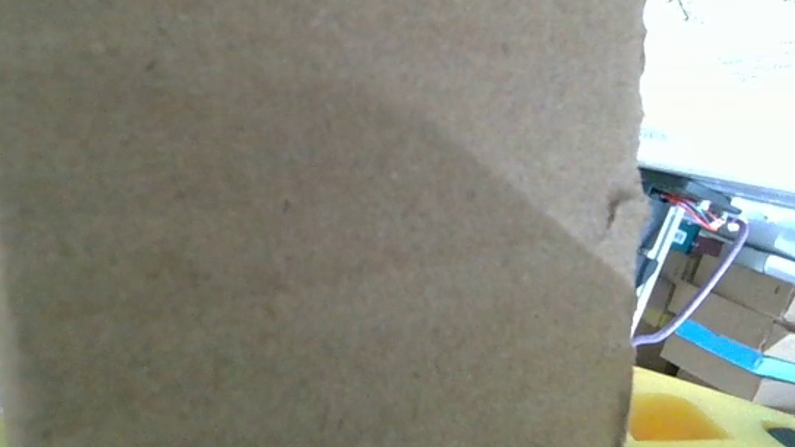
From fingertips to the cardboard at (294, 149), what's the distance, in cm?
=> 5.8
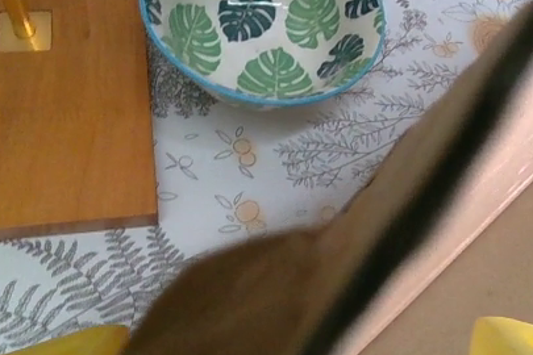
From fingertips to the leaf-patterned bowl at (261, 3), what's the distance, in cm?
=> 24.8
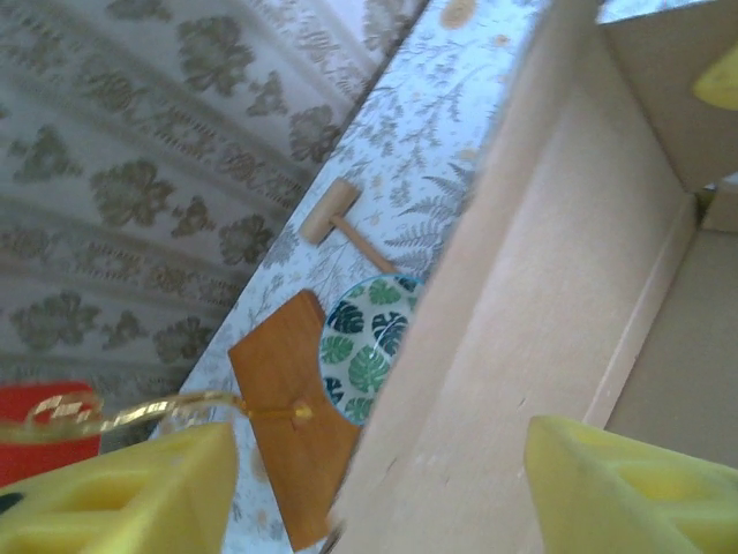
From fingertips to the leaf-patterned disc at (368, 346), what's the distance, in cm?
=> 31.3
